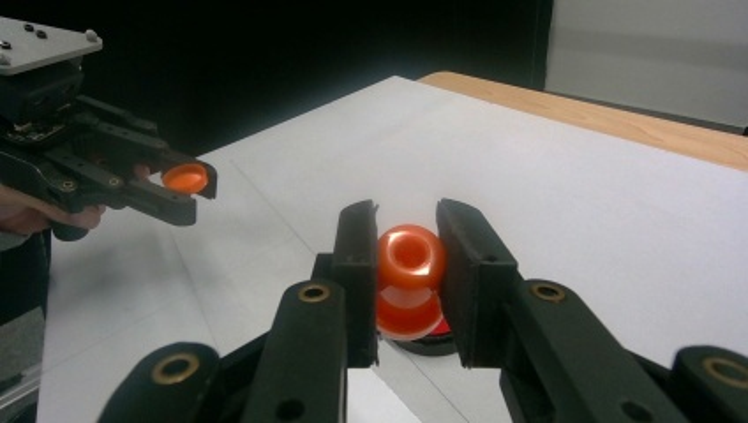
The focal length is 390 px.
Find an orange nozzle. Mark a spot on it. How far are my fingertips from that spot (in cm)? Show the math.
Where the fingertips would meet: pixel (403, 233), depth ≈ 11.2 cm
Orange nozzle: pixel (186, 178), depth ≈ 24.5 cm
Ahead = object depth - fingertip depth = 24.5 - 11.2 = 13.3 cm
Right of the fingertips ≈ -12.9 cm
Down from the fingertips ≈ -2.7 cm
Distance = √(ahead² + right² + down²) = √(13.3² + (-12.9)² + (-2.7)²) = 18.7 cm
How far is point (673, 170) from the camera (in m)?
0.316
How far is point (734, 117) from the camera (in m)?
1.294
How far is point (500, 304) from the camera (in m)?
0.074
